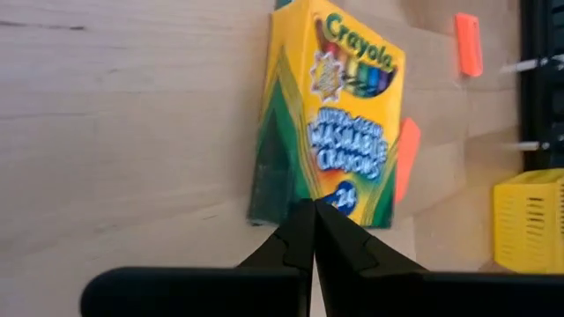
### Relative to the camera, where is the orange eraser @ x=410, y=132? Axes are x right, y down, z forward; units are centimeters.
(8.6, -2.0, 19.4)

